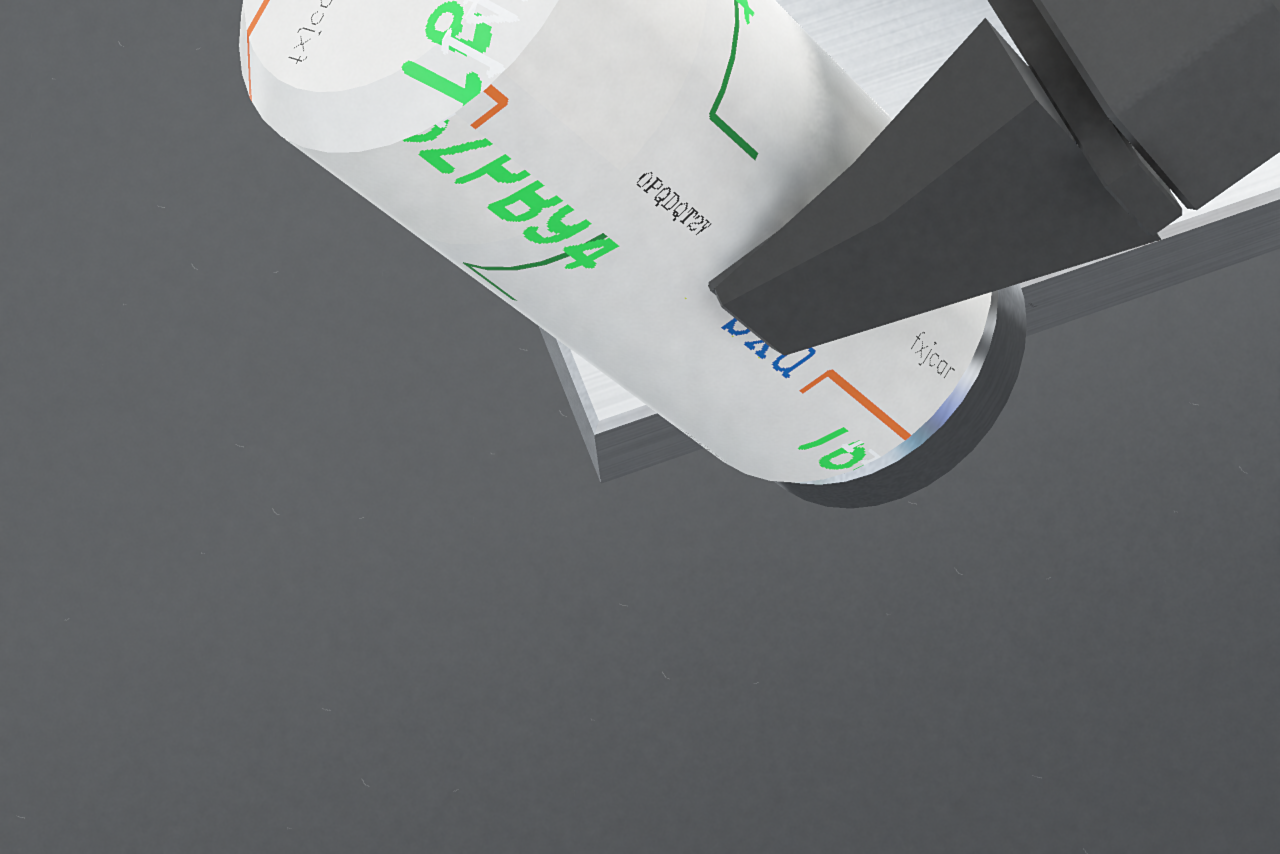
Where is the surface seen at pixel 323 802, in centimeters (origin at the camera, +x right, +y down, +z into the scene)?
(-15.4, 18.3, 129.6)

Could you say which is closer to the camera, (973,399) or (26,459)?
(973,399)

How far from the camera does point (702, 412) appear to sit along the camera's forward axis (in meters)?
0.423

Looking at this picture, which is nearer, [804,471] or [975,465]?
[804,471]

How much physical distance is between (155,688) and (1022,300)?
36.88 inches

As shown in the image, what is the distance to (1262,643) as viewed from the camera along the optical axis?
1311mm

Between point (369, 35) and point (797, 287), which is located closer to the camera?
point (369, 35)

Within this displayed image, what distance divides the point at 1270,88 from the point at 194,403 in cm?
108.7

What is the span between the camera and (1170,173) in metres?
0.368

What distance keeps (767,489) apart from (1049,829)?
0.225 meters

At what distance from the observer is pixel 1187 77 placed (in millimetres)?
354

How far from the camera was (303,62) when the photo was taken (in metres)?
0.362

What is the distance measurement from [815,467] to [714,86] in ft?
0.284

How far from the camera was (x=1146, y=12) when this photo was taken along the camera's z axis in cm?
35.8

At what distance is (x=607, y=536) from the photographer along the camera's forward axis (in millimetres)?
1353

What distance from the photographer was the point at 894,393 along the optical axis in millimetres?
427

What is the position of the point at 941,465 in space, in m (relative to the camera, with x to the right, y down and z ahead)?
(0.051, 0.007, 0.449)
